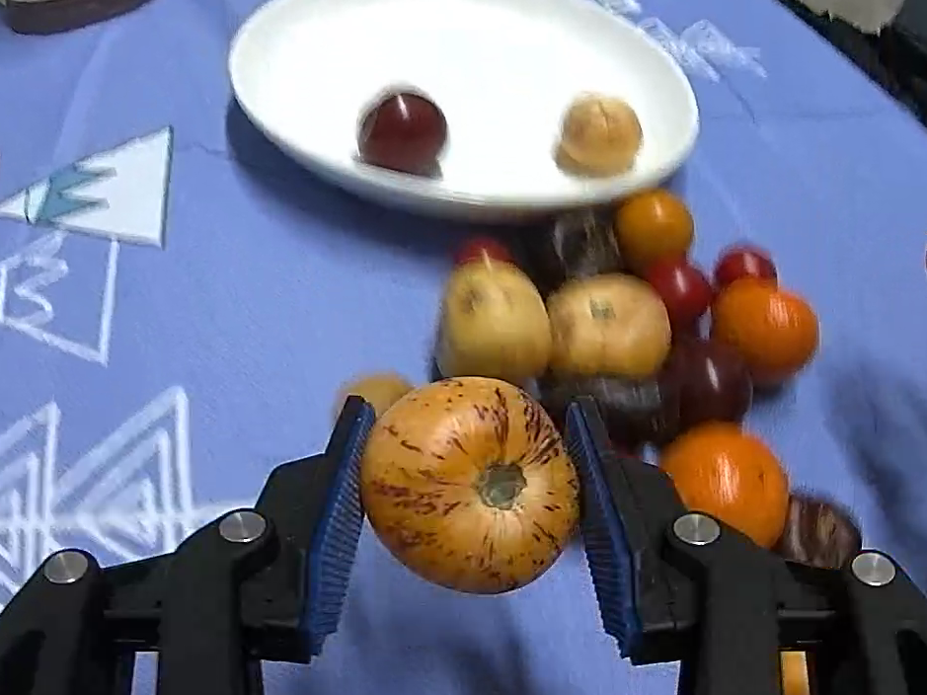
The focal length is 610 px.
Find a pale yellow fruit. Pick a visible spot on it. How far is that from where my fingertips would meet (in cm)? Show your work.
Where the fingertips would meet: pixel (470, 417), depth ≈ 13.1 cm
Pale yellow fruit: pixel (600, 133), depth ≈ 27.9 cm
Forward = object depth - fingertip depth = 27.9 - 13.1 = 14.8 cm
Right of the fingertips ≈ 6.1 cm
Down from the fingertips ≈ -9.4 cm
Total distance = sqrt(forward^2 + right^2 + down^2) = sqrt(14.8^2 + 6.1^2 + (-9.4)^2) = 18.6 cm
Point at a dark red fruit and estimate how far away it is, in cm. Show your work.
Pixel: (403, 131)
Edge pixels: (362, 122), (445, 141)
Size in the image = sqrt((445 - 362)^2 + (141 - 122)^2) = 85 px
Physical size ≈ 3.7 cm
Depth = focal length * physical size / size in the image = 610 * 3.7 / 85 = 26.6 cm
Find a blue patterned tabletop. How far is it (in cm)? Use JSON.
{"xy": [75, 378], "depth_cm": 19.1}
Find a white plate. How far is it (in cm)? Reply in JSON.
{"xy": [470, 23], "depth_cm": 39.9}
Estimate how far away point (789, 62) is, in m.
0.47
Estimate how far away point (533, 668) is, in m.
0.15
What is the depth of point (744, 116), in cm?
38.6
